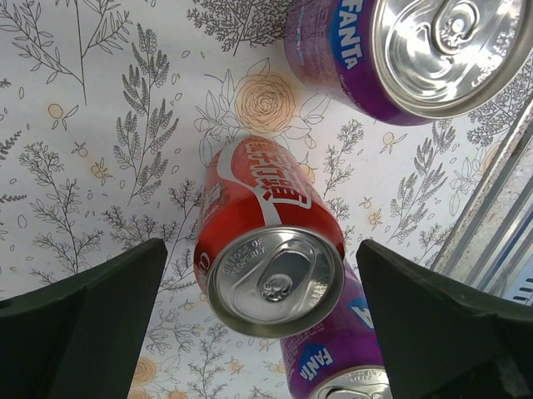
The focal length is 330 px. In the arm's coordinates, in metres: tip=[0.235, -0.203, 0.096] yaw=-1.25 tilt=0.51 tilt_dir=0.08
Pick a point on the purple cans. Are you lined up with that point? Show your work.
Purple cans: at (333, 366)
Going straight down, the gripper lands at: (260, 244)
Gap right in the image ≈ 0.033 m
Gap up in the image ≈ -0.059 m
Image right, in the arm's axes = (cos(yaw), sin(yaw)) = (cos(-1.25), sin(-1.25)) = (0.315, -0.949)
Image up, in the arm's axes = (-sin(yaw), cos(yaw)) = (0.949, 0.315)
Move = gap right · image right + gap up · image up = 0.033 · (0.315, -0.949) + (-0.059) · (0.949, 0.315) = (-0.046, -0.050) m
New position = tip + move = (0.235, -0.203) + (-0.046, -0.050) = (0.189, -0.253) m
Length of the move = √((-0.046)² + (-0.050)²) = 0.068 m
Lined up (within 0.02 m)? 0.068 ≥ 0.02, so no
